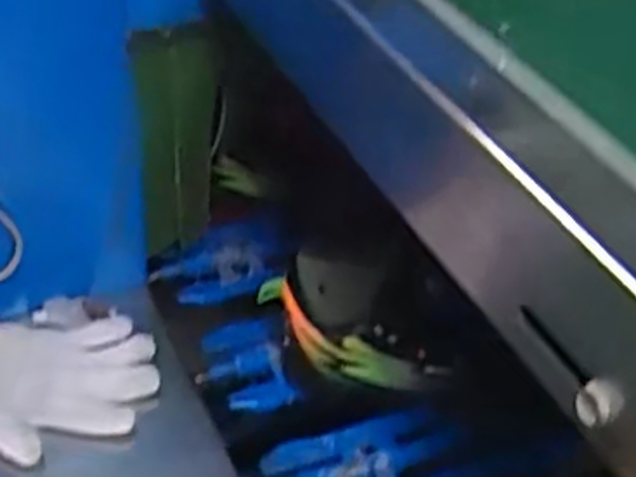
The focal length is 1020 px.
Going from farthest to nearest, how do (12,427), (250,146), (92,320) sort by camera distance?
(250,146)
(92,320)
(12,427)

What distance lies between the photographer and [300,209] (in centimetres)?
96.7

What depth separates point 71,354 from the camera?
809 mm

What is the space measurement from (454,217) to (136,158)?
13.59 inches

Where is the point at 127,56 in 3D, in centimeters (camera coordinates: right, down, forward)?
(-15.3, -14.6, 82.4)

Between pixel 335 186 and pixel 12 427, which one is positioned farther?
pixel 335 186

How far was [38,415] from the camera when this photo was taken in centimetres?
76.1

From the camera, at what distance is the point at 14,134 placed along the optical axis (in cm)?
90.5

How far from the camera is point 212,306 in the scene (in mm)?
945

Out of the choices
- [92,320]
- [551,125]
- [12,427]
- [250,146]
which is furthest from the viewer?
[250,146]

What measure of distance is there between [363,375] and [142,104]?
0.955 feet

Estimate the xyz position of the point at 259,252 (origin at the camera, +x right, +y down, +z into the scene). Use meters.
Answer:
(-0.056, 0.013, 0.981)

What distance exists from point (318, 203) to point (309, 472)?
266 mm

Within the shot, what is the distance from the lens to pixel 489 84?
0.441 m

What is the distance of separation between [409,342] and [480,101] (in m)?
0.377

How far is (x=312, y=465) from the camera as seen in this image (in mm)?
783

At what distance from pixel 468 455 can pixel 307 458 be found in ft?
0.418

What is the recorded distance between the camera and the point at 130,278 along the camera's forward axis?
97.2 cm

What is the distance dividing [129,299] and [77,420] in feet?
0.598

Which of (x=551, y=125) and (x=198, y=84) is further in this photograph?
(x=198, y=84)

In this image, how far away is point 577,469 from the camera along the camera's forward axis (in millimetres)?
787

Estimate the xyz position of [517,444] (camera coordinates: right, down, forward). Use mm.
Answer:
(156, 161, 795)

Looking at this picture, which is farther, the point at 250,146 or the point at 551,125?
the point at 250,146
